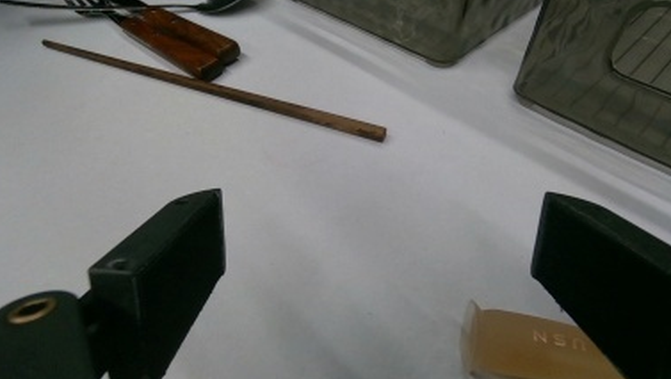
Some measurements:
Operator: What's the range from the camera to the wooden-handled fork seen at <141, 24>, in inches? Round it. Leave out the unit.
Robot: 10
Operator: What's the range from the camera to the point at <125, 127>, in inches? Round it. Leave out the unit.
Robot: 8
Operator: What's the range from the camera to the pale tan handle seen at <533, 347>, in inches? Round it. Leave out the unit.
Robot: 4
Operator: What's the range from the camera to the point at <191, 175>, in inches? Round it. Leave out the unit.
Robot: 7
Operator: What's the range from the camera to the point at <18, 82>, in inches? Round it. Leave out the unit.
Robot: 9
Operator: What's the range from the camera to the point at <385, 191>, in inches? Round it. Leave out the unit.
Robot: 7
